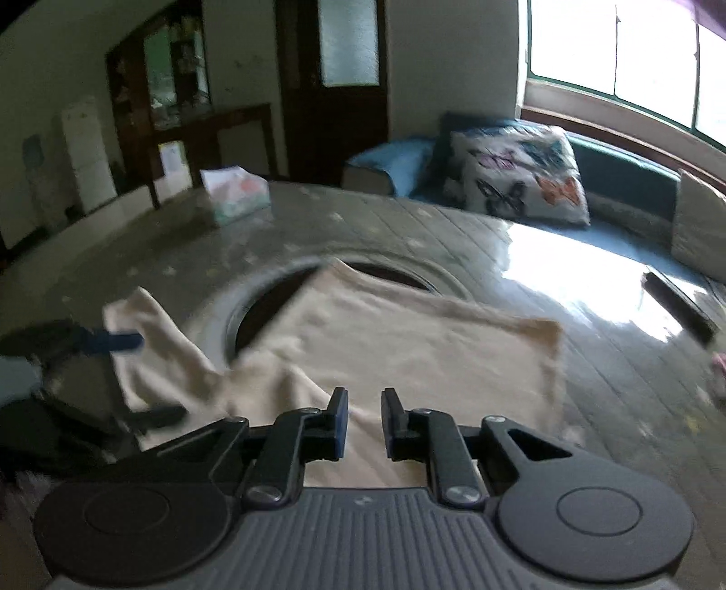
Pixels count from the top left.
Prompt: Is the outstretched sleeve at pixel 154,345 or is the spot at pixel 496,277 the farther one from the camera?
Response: spot at pixel 496,277

